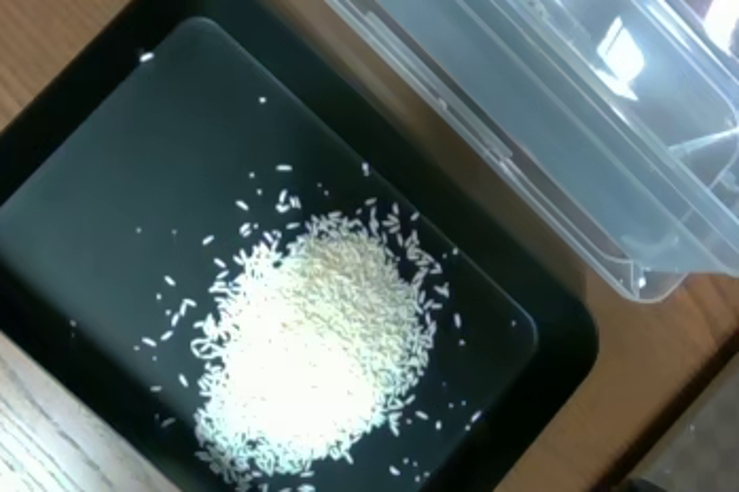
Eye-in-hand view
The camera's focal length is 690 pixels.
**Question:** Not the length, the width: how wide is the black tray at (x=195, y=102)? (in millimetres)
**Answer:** about 204 mm

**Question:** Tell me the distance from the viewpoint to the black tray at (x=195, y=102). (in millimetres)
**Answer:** about 348 mm

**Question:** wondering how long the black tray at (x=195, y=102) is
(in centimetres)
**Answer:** about 29.5 cm

